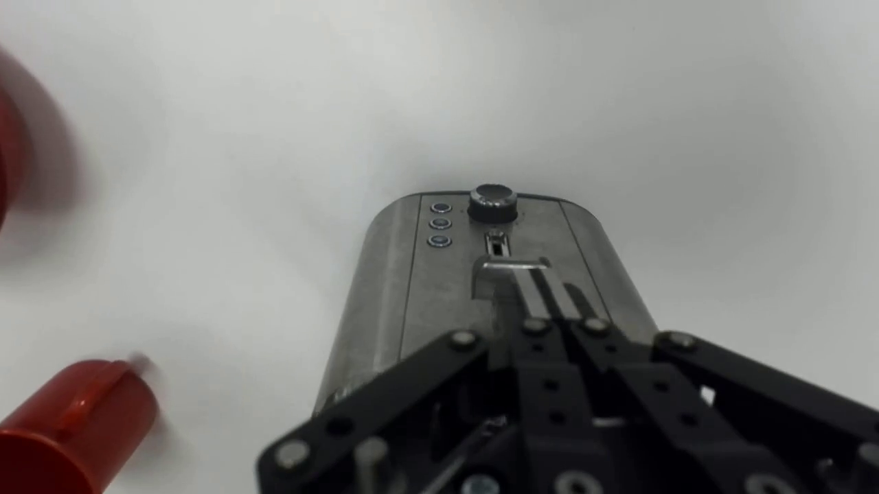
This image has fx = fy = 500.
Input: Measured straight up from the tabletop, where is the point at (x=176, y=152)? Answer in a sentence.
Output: Its height is 0 mm.
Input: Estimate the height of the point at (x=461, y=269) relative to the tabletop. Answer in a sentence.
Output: It's 109 mm up.
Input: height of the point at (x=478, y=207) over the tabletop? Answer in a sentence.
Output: It's 60 mm up.
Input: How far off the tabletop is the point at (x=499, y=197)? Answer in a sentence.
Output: Its height is 55 mm.
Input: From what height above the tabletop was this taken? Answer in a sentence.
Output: The camera is at 316 mm.
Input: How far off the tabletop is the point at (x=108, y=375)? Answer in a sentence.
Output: It's 23 mm up.
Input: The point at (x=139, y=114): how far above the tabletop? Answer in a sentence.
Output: It's 0 mm up.
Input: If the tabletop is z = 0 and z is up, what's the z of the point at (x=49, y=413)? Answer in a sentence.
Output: Its height is 67 mm.
